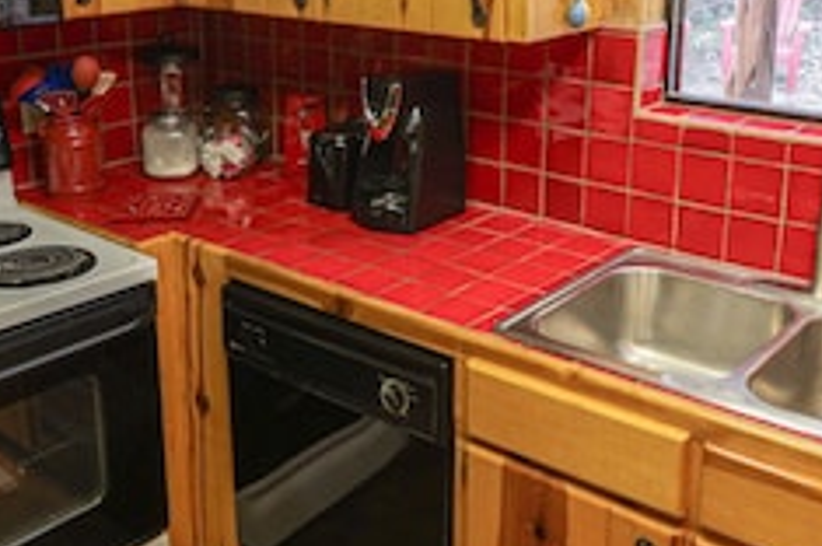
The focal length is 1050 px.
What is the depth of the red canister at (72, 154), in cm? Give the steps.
Edges: (72, 113), (72, 195)
True size: about 19.1 cm
Size in the image = 195 - 113 = 82 px
Distance = focal length * true size / size in the image = 1050 * 19.1 / 82 = 244.6 cm
